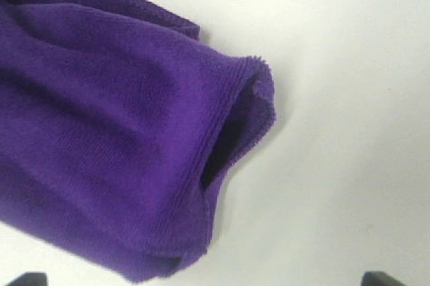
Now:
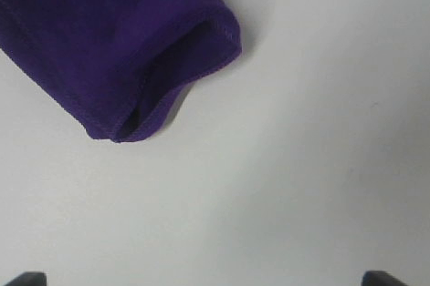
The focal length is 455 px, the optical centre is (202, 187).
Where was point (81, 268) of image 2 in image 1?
out of view
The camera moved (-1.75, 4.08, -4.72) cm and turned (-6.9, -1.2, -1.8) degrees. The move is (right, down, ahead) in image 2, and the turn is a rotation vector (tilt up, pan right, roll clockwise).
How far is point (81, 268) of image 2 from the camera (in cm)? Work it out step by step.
Same point in image 1: out of view, so can't triangulate
Depth ~ 27.2 cm
